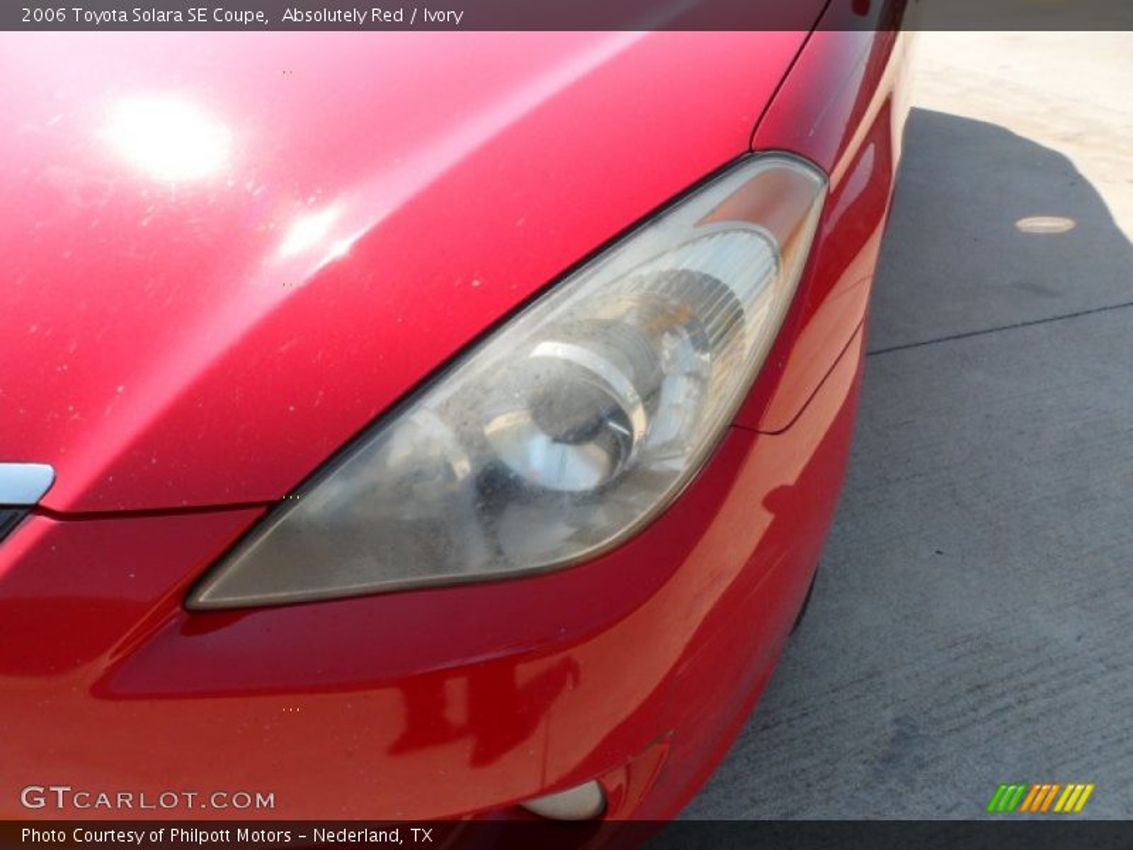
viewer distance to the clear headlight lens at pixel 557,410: 133.9 cm
